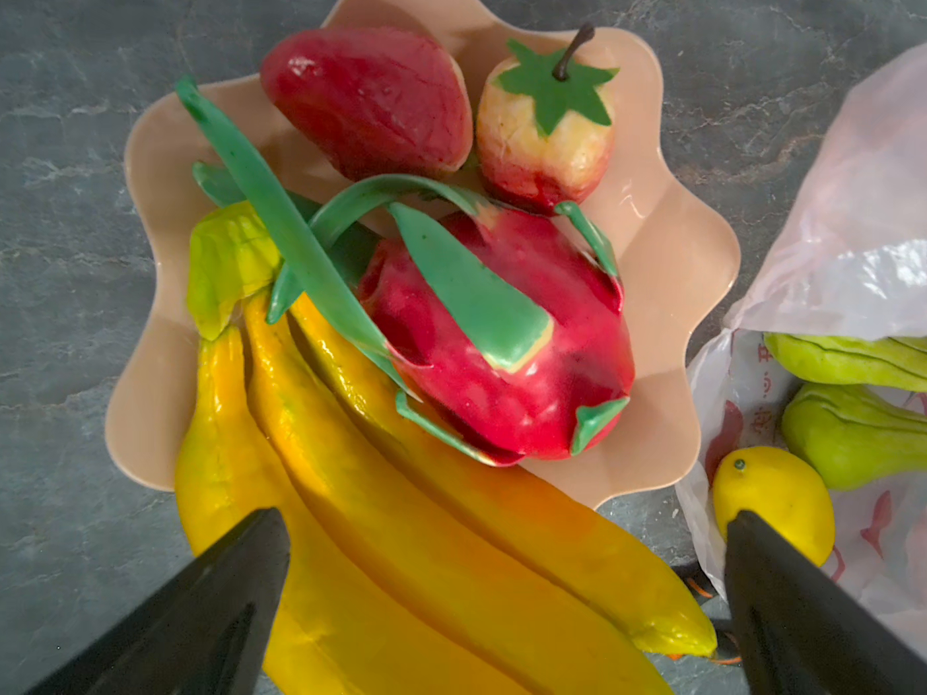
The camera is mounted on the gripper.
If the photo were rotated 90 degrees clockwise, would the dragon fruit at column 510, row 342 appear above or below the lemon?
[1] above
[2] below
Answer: 1
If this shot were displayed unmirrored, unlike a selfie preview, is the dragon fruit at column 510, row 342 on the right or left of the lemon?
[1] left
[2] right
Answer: 1
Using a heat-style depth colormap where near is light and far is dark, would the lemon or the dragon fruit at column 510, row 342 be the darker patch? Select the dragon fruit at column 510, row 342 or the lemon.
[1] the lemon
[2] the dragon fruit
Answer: 1
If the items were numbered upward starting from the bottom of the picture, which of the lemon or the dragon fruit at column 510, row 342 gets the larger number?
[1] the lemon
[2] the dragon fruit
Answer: 2
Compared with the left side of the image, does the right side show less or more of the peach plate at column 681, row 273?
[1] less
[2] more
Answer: 2
